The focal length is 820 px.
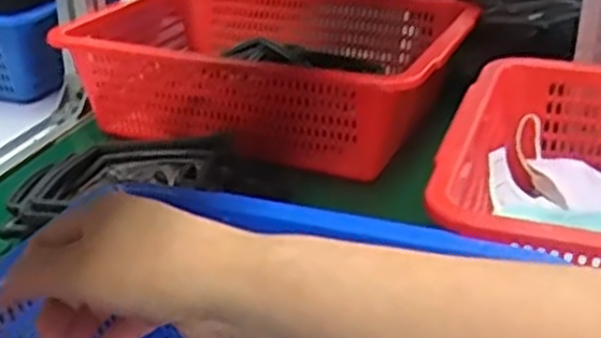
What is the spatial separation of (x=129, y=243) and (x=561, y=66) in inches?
18.91

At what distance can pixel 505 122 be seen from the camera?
0.685 m

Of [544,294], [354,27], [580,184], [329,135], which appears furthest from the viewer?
[354,27]

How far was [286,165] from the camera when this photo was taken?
775 millimetres

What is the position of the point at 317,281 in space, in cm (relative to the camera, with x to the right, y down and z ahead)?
(0.6, 4.2, 30.6)

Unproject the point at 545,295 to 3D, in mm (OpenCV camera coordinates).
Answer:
(83, 43, 285)

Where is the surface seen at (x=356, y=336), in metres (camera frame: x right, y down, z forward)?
(0.020, 0.061, 0.302)

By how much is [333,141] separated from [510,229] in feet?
0.985

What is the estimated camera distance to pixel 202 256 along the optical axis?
1.045 ft

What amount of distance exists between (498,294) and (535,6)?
1.894ft

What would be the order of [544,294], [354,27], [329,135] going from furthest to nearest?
1. [354,27]
2. [329,135]
3. [544,294]

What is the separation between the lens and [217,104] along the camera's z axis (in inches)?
30.41

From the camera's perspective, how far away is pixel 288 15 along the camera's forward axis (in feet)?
3.236

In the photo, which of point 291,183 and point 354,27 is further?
point 354,27

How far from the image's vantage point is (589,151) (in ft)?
2.293

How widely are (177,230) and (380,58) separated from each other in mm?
672

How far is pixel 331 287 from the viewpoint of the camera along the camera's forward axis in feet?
0.995

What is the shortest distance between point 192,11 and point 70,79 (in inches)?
7.39

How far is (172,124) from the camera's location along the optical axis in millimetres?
812

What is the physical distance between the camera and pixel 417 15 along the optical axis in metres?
0.917

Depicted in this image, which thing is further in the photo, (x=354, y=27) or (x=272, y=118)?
(x=354, y=27)

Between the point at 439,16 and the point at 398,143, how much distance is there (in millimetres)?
224

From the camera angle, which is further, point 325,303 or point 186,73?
point 186,73
